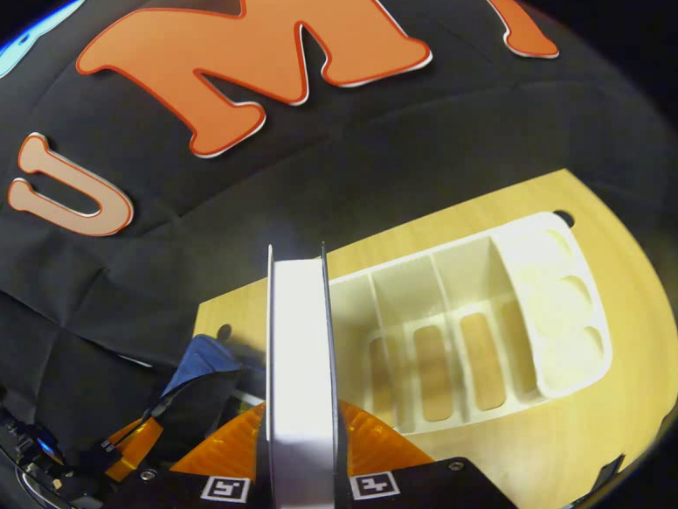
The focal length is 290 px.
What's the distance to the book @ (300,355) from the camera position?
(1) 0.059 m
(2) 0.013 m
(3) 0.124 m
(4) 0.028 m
3
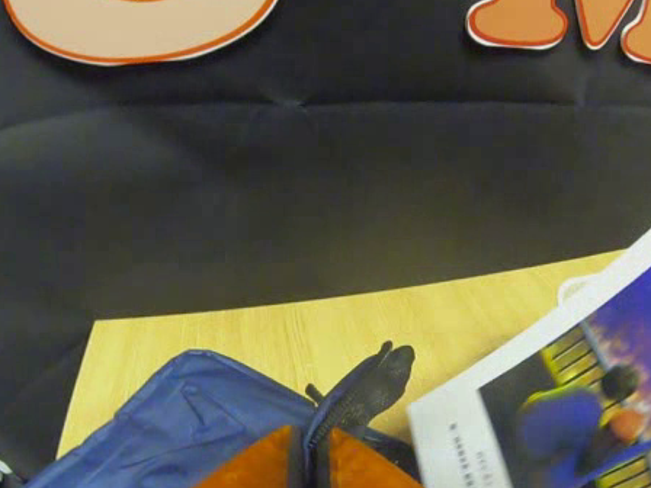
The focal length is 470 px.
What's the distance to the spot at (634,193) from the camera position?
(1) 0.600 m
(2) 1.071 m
1
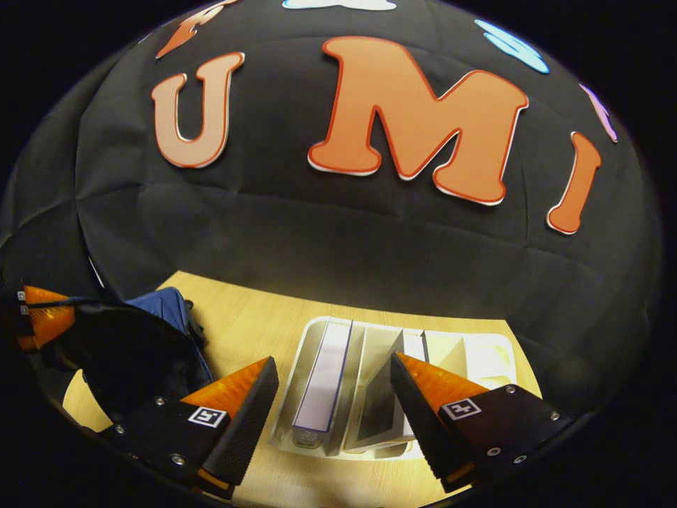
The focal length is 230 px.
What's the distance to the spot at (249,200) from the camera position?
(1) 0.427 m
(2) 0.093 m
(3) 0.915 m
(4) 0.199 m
1
